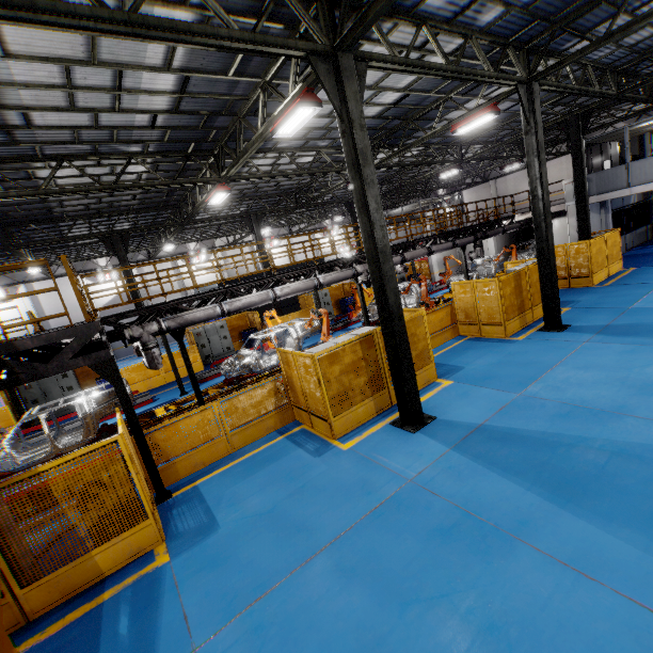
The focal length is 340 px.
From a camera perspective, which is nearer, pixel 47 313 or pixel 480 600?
pixel 480 600

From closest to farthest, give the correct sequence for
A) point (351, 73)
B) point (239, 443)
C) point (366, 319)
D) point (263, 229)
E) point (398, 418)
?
point (351, 73) → point (398, 418) → point (239, 443) → point (366, 319) → point (263, 229)

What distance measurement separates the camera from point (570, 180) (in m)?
19.3

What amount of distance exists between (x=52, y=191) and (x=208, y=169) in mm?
4883

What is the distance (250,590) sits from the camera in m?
4.89

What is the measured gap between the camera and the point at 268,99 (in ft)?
33.1

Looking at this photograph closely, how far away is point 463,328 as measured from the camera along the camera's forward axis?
13.9m

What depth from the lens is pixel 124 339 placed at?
1020 centimetres

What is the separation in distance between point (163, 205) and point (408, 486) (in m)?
19.0

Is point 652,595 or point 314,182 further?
point 314,182

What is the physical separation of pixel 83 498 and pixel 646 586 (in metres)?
7.83

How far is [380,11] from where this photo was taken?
5758mm

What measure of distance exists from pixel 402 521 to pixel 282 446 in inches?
159

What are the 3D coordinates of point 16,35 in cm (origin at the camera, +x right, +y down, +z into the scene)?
(-532, -499, 604)

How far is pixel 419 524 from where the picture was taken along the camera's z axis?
5277 mm

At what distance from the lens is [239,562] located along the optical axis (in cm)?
542

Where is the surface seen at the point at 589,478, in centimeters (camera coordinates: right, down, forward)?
(419, 243, 533)

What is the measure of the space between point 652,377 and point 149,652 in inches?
422

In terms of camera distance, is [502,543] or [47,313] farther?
[47,313]

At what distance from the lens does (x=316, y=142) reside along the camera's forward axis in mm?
14854

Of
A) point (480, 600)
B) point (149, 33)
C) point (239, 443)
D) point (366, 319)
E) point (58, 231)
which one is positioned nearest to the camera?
point (480, 600)

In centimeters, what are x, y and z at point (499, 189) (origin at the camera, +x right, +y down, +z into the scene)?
(1745, -1374, 3426)

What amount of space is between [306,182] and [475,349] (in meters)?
15.2
